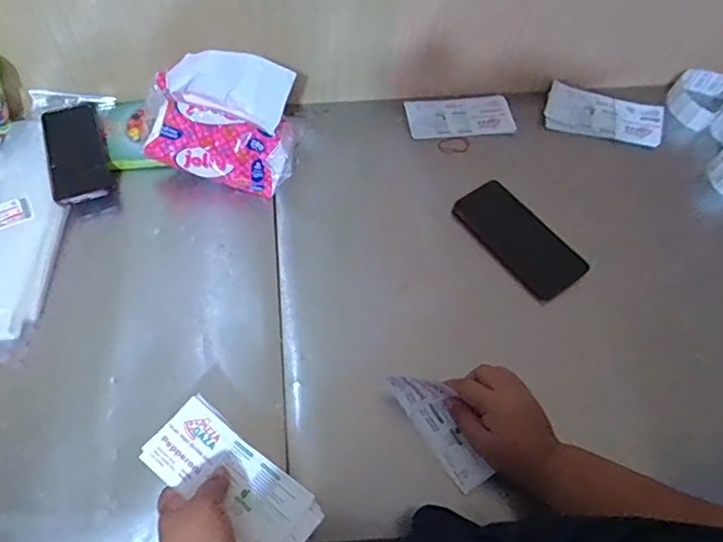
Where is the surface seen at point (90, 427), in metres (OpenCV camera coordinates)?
(-0.294, 0.169, 0.529)

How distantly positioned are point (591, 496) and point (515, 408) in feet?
0.300

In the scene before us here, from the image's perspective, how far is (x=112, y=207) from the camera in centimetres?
67.9

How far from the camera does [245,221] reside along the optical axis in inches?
26.93

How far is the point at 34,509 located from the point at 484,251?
1.956ft

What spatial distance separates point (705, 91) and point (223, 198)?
0.737m

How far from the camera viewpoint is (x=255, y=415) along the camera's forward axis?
1.828 ft

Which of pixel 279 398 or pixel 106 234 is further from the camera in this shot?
pixel 106 234

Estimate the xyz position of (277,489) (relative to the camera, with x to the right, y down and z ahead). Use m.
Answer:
(-0.080, 0.200, 0.478)

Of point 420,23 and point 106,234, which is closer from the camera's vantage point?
point 106,234

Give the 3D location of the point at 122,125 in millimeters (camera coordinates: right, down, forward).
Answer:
(-345, -210, 703)

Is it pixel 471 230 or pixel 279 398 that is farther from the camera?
pixel 471 230

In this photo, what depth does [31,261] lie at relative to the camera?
58.5 cm

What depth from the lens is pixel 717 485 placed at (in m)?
0.791

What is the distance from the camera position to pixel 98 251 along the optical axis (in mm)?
628

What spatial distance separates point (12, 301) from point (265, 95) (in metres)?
0.391

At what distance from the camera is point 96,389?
1.794 feet

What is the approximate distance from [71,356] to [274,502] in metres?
0.289

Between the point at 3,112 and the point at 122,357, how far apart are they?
0.413m

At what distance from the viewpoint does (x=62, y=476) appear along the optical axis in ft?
1.650

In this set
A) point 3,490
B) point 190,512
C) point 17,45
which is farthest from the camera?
point 17,45

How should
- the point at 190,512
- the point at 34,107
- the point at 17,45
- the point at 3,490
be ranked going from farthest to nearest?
the point at 34,107
the point at 17,45
the point at 3,490
the point at 190,512

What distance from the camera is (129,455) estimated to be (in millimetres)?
523
